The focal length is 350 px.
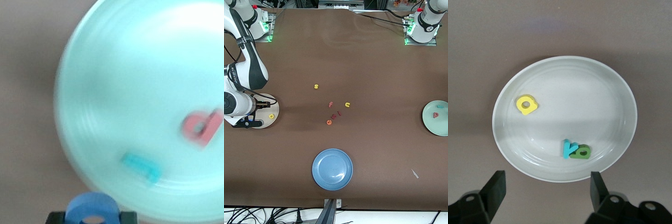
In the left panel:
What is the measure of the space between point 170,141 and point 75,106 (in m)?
0.081

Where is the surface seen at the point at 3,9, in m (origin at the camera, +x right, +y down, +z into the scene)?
(-0.079, -0.075, 0.254)

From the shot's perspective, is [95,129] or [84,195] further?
[95,129]

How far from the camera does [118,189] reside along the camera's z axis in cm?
28.0

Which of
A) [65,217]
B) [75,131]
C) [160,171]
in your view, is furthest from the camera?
[160,171]

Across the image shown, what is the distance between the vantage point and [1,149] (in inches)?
11.40

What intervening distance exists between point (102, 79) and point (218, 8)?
0.318 ft

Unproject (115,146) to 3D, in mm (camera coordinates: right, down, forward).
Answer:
(3, 27, 280)

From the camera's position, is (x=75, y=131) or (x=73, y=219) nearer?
(x=73, y=219)

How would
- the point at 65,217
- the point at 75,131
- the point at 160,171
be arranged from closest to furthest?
the point at 65,217
the point at 75,131
the point at 160,171

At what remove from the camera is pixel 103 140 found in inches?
10.90

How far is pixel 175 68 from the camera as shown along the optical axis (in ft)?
0.856

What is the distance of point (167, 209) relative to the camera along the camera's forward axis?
0.928 feet

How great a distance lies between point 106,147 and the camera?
278 mm

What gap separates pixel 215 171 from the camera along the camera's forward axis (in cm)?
28.5

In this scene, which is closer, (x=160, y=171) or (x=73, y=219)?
(x=73, y=219)

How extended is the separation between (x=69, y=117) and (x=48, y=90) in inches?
1.19

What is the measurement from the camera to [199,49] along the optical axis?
25.6 centimetres

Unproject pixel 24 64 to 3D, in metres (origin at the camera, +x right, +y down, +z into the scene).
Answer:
(-0.066, -0.036, 0.266)

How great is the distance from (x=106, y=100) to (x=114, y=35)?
50mm

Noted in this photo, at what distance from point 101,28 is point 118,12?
0.016 m

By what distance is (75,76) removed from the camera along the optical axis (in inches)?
9.89

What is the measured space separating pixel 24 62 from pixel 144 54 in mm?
90
